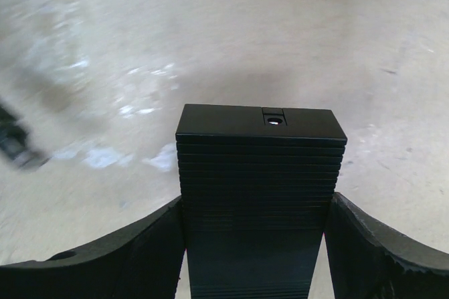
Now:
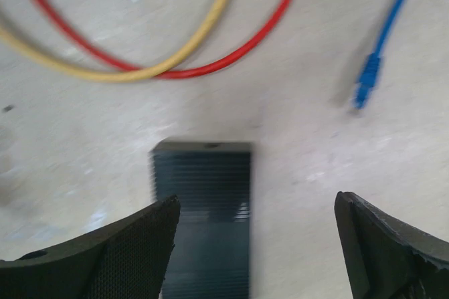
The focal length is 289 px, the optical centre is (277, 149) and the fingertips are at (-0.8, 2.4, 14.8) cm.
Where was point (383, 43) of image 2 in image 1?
out of view
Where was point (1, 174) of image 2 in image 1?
[61, 67]
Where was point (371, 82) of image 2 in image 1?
out of view
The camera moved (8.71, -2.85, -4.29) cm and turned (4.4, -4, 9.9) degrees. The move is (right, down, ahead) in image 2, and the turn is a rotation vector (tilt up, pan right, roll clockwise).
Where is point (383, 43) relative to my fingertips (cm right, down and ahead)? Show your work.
Match in image 1: out of view, so can't triangulate
Depth ≈ 20.2 cm
Right of the camera = (x - centre x) × depth / focal length = (383 - 277) × 20.2 / 289 = 7.4 cm
Down from the camera = (y - centre y) × depth / focal length = (43 - 149) × 20.2 / 289 = -7.4 cm
From the fingertips = (right, down, depth) - fingertips = (7.4, -7.4, 20.2) - (-0.8, 2.4, 14.8) = (8.2, -9.8, 5.4) cm
If I closed now, would that point be between the fingertips? no
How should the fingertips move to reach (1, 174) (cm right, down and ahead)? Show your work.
Match in image 1: (61, 67)
Lens distortion: small
Corrected for the turn = (61, 67) rotated by (-4.4, 4, -9.9) degrees = (85, 128)
Shift in x = 85 - 1 = 84 px
Pixels from centre = 85 - 277 = -192 px
Depth = (focal length × move right - pixels from centre × move ahead) / shift = (289 × 8.71 - (-192) × (-4.29)) / 84 = (2517.19 - 823.68) / 84 = 1693.51 / 84 = 20.2 cm
Right of the camera ≈ -19.6 cm
Down from the camera ≈ 1.7 cm
From the fingertips = (right, down, depth) - fingertips = (-19.6, 1.7, 20.2) - (-0.8, 2.4, 14.8) = (-18.8, -0.7, 5.4) cm
If I closed now, would that point be between the fingertips? no
